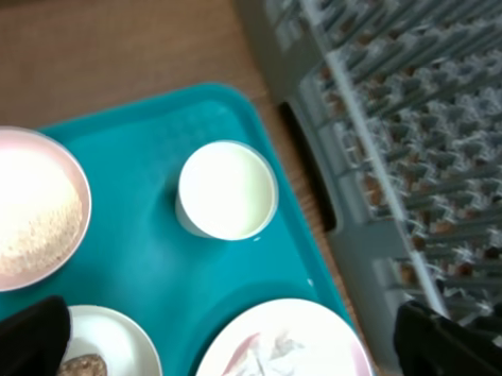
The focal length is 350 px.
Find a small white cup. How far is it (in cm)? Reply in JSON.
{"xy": [228, 195], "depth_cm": 27.8}
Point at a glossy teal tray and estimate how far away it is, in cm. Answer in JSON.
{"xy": [179, 279], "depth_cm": 32.1}
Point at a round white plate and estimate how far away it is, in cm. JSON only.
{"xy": [288, 341], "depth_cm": 31.0}
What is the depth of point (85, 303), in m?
0.293
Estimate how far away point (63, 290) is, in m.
0.290
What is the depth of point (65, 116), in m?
0.323
